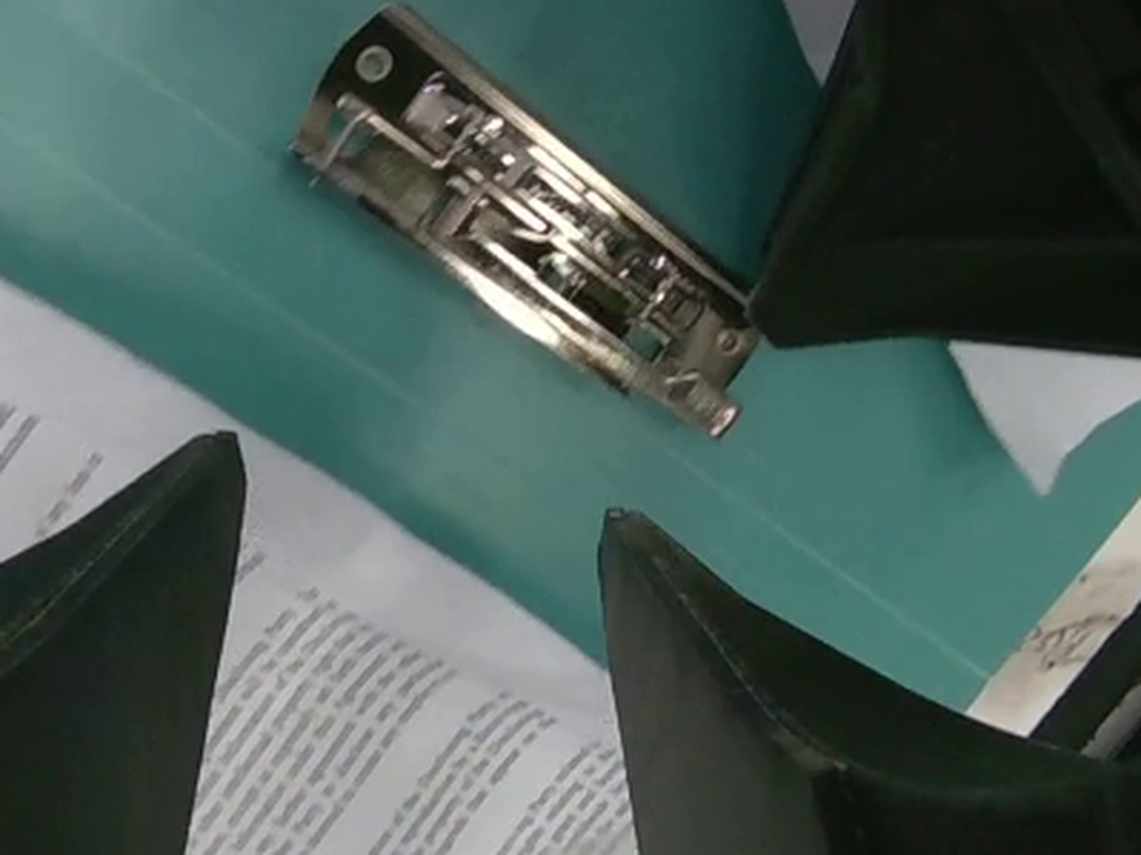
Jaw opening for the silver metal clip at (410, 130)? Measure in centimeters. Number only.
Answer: 3.2
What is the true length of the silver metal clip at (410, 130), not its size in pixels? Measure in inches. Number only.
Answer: 3.8
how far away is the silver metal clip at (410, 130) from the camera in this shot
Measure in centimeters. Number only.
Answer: 19.8
